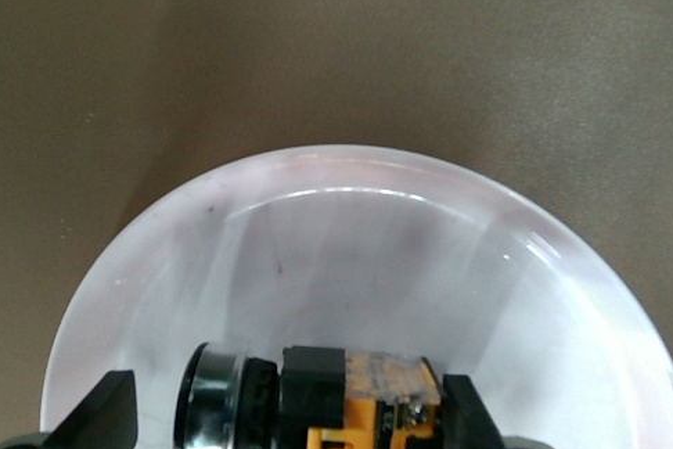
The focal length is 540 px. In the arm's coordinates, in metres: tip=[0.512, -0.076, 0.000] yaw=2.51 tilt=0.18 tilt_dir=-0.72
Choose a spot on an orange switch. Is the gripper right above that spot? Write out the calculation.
Orange switch: at (341, 427)
Going straight down, the gripper lands at: (294, 388)
Error right in the picture: about 0.019 m
Error up in the picture: about 0.006 m, ignoring height (the point only appears below the landing spot because of the viewpoint)
Picture right, in the arm's axes = (cos(yaw), sin(yaw)) = (cos(2.51), sin(2.51)) = (-0.807, 0.590)
Picture up, in the arm's axes = (-sin(yaw), cos(yaw)) = (-0.590, -0.807)
Move = error right * picture right + error up * picture up = 0.019 * (-0.807, 0.590) + 0.006 * (-0.590, -0.807) = (-0.019, 0.006) m
New position = tip + move = (0.512, -0.076) + (-0.019, 0.006) = (0.493, -0.070) m
Distance to move = sqrt((-0.019)^2 + 0.006^2) = 0.01992 m
Lined up (within 0.02 m)? 0.01992 < 0.02, so yes
